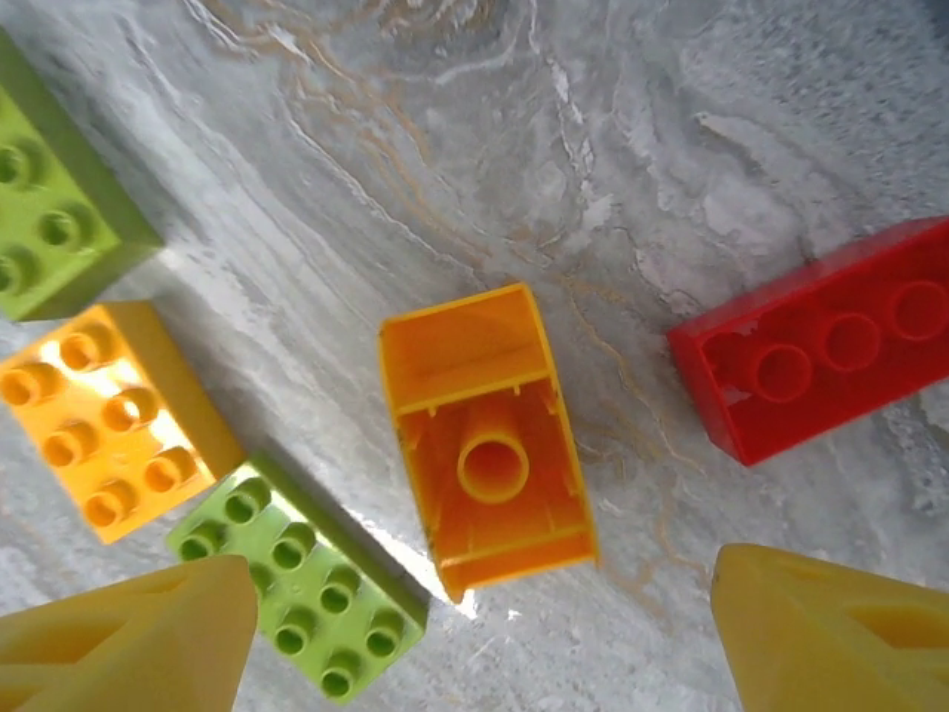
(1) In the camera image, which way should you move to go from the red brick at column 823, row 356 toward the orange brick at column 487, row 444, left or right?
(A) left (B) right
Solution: A
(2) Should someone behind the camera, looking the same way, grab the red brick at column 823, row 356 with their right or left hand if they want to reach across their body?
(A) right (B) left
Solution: B
